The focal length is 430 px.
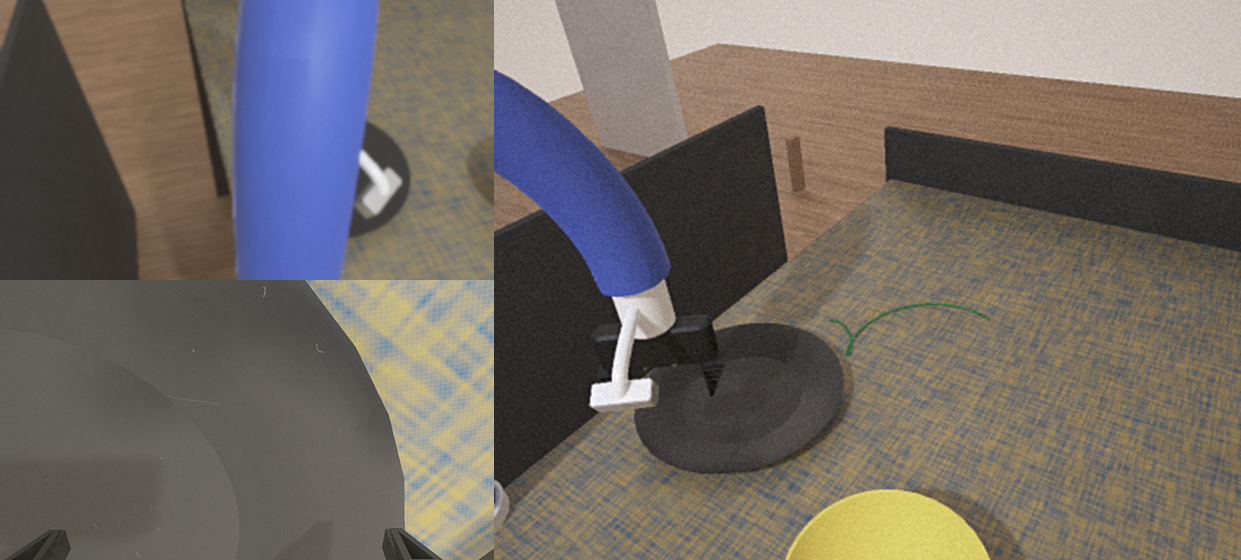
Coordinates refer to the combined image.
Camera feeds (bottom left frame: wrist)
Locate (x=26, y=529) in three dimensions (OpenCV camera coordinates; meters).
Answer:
(-0.087, 0.043, 0.169)

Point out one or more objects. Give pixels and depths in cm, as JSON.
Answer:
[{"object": "plate", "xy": [130, 425], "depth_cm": 14.6}]

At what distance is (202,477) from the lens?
6.12 inches

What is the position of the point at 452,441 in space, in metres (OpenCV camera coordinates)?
(0.072, 0.008, 0.150)

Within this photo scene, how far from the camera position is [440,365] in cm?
13.7

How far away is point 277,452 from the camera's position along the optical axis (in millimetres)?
142

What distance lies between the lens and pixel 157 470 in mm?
154

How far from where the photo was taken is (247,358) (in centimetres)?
12.3

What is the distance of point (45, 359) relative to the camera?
135mm

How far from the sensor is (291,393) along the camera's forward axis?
0.13 meters

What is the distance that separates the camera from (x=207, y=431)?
5.72 inches
